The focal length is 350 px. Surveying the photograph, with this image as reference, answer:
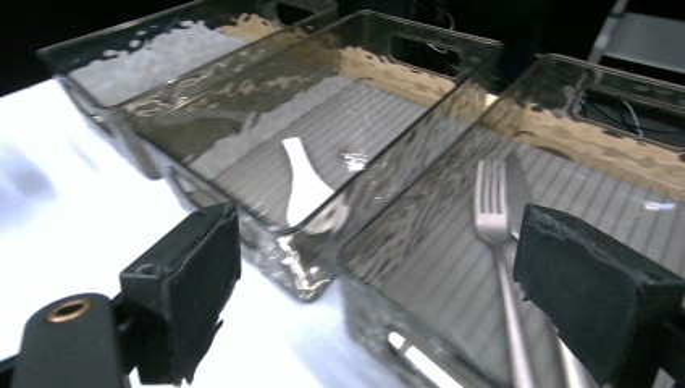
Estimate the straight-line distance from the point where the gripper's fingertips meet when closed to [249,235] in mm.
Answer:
109

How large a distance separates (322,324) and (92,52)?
36.9 cm

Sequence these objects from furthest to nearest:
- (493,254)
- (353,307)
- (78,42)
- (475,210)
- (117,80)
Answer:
1. (117,80)
2. (78,42)
3. (475,210)
4. (493,254)
5. (353,307)

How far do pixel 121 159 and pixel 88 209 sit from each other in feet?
0.210

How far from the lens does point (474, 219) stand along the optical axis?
25.8 centimetres

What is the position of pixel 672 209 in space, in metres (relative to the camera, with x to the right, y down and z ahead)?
(0.243, 0.011, 0.256)

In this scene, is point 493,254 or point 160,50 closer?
point 493,254

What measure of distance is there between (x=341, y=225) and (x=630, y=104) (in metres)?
0.247

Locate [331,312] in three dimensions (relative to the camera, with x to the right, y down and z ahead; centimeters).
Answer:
(-0.6, 7.3, 21.7)

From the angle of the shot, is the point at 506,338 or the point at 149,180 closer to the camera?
the point at 506,338

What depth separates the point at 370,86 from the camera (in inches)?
15.75

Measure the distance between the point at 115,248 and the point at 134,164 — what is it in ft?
0.288

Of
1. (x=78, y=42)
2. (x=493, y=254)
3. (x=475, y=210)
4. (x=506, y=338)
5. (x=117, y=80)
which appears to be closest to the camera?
(x=506, y=338)

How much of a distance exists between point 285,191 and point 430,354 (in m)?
0.184

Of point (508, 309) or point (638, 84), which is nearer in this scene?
point (508, 309)

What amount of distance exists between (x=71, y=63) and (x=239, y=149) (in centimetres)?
20.8

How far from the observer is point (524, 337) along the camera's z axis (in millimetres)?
197

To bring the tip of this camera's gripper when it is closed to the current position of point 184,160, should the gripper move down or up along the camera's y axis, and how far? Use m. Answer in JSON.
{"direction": "up", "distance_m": 0.033}

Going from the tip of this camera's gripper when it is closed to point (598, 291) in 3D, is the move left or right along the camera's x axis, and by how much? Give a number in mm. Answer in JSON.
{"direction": "right", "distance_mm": 42}

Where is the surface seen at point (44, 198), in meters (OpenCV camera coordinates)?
(-0.260, 0.004, 0.305)

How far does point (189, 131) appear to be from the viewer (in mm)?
273

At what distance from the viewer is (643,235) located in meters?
0.243

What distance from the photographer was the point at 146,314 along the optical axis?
0.200ft

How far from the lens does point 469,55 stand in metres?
0.321

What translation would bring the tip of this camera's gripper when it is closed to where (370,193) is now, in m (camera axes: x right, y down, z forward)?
(0.008, -0.007, 0.099)

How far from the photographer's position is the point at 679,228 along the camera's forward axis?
0.802 feet

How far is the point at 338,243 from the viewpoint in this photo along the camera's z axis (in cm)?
20.9
